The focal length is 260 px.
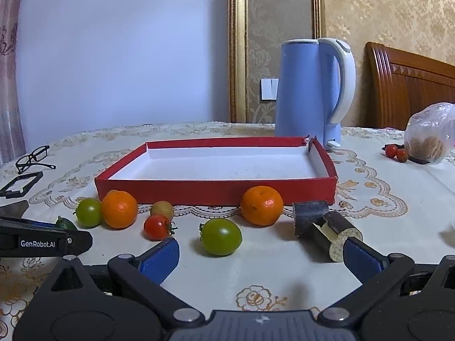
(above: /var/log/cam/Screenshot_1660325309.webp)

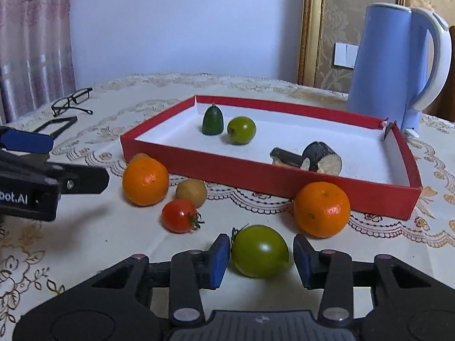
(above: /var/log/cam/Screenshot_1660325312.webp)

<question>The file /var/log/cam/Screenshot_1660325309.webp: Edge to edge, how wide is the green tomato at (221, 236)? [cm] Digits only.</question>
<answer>4</answer>
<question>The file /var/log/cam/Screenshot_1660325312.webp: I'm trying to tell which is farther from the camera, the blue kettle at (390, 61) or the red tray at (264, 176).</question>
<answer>blue kettle</answer>
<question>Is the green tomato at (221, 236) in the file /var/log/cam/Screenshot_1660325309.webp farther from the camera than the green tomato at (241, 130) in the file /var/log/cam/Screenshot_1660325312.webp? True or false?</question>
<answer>False</answer>
